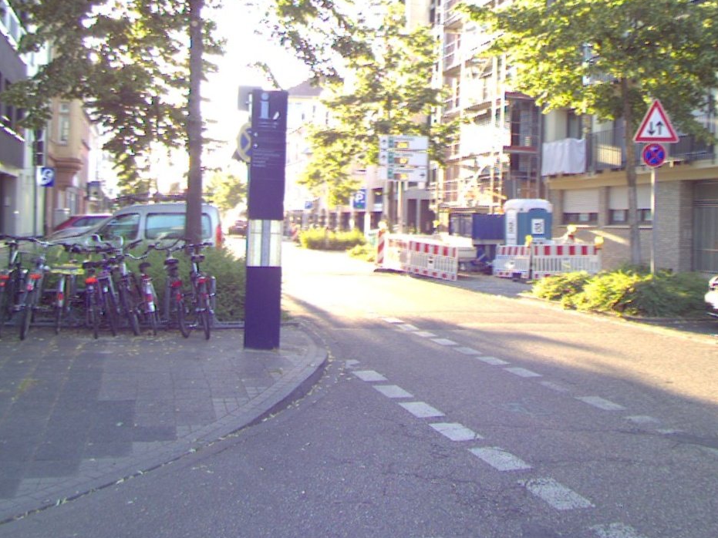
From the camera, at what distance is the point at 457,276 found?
67.3 feet

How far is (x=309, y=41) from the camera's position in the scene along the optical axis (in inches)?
576

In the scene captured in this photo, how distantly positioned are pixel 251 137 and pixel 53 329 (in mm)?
3238

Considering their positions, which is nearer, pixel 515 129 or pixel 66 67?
pixel 66 67

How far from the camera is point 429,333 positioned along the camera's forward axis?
33.9 ft

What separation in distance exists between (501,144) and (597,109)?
518 inches

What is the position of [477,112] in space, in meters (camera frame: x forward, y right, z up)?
(32.42, 5.16, 6.51)

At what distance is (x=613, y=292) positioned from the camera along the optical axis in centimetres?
1351

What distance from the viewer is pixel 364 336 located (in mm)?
9858

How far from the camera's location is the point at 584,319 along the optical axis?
12.3 m

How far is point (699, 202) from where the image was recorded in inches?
863

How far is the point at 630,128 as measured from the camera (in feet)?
42.7

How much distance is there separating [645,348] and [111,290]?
6.71 meters

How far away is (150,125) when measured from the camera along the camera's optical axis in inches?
1166

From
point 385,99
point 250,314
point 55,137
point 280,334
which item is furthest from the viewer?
point 55,137

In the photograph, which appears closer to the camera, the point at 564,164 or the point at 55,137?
the point at 564,164

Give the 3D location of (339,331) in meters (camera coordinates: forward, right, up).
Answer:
(10.25, -0.25, -0.80)

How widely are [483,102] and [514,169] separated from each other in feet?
12.0

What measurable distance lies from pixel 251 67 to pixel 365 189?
3791cm

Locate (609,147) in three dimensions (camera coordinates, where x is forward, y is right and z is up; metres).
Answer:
(25.72, 8.60, 4.00)

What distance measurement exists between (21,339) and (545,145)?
22.8 metres

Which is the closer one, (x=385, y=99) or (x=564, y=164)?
(x=564, y=164)

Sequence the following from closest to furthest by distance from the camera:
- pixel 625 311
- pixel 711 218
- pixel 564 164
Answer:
pixel 625 311
pixel 711 218
pixel 564 164
